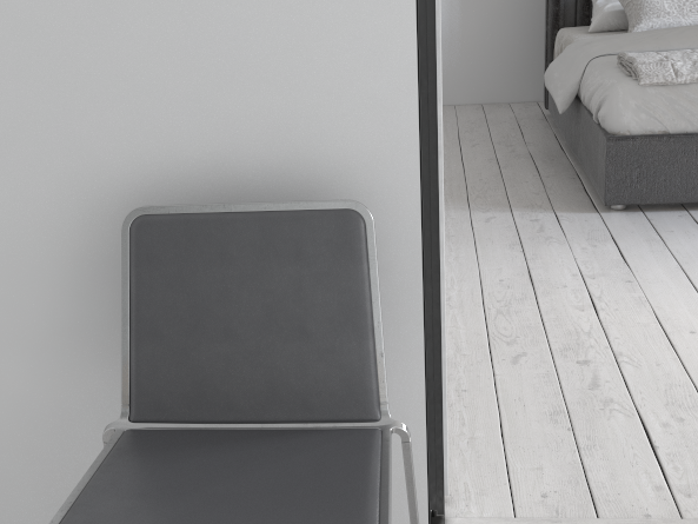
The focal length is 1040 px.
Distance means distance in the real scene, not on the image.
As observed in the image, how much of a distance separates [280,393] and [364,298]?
0.21 m

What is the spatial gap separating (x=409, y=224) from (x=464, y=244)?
7.30ft

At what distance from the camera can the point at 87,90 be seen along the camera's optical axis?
177cm

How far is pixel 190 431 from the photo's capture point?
1.71 metres

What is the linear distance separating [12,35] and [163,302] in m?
0.52

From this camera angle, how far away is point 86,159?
1.81 m

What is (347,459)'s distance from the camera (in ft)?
5.22

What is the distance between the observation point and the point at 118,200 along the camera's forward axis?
6.02ft

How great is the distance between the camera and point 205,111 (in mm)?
1772

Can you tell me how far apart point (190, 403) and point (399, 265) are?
0.43m

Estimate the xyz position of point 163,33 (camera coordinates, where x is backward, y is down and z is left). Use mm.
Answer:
(-1734, -380, 310)

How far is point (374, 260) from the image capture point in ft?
5.58

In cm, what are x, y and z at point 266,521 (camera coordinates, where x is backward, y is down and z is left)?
(-143, 36, 11)

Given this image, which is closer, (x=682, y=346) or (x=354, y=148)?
(x=354, y=148)

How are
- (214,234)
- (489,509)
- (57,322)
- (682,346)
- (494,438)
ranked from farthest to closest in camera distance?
(682,346) > (494,438) > (489,509) > (57,322) > (214,234)

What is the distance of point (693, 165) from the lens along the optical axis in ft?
13.8

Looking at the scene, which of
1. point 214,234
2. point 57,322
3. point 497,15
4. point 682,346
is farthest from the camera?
point 497,15

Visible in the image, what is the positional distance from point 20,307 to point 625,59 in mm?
3123

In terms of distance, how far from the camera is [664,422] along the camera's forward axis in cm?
260

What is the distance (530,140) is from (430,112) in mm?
3791

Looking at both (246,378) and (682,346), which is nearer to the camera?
(246,378)

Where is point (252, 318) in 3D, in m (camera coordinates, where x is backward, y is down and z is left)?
(-1.72, 0.09, 0.16)

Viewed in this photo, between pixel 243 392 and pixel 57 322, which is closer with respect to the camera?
pixel 243 392
